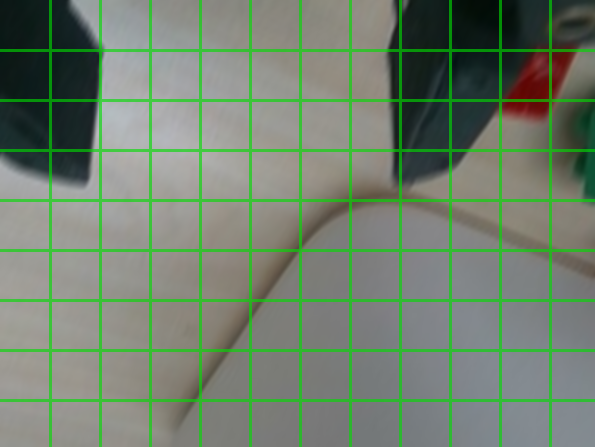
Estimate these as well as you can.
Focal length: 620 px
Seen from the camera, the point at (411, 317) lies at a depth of 6 inches.
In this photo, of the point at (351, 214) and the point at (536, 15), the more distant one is the point at (351, 214).
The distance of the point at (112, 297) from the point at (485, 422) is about 6 inches.
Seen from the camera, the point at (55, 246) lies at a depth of 8 inches.
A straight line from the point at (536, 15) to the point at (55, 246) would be 7 inches long.
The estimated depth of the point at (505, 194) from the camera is 9 inches.
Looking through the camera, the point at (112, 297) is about 9 inches away.
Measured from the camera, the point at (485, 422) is 5 inches away.
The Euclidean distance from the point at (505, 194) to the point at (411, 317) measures 3 inches.
